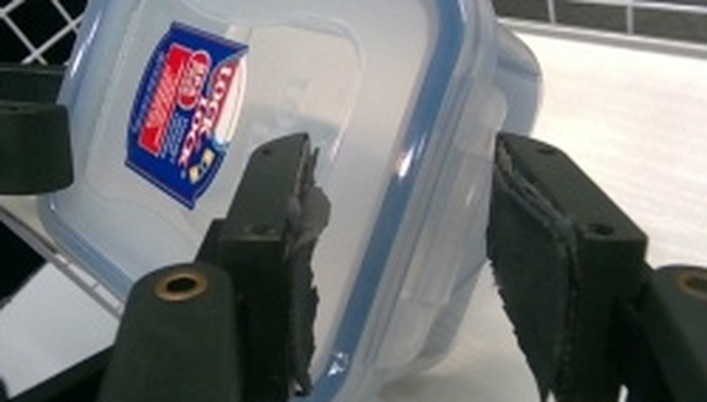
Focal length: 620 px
Work out how far the spot at column 320, row 120 is from the camera's viewpoint. (in inches) 4.9
Depth estimate for the spot at column 165, row 242, please. (in inches) 6.6
The spot at column 380, row 29 — depth? (in inches) 4.5
dist the spot at column 270, row 75 to the spot at column 394, row 18? (in inches) 1.6
At what distance from the camera does the spot at column 394, row 18 appear? (in inches) 4.4
